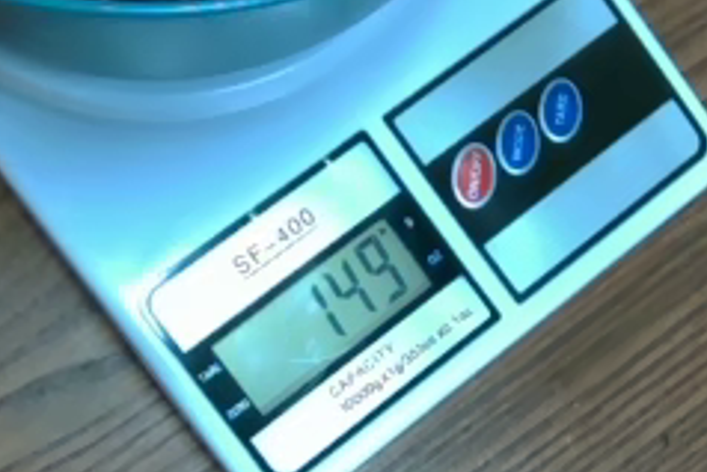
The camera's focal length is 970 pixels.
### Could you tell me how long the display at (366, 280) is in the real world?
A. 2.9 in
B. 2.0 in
B

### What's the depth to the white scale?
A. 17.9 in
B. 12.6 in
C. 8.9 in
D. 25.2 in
C

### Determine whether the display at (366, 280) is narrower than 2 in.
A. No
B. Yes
B

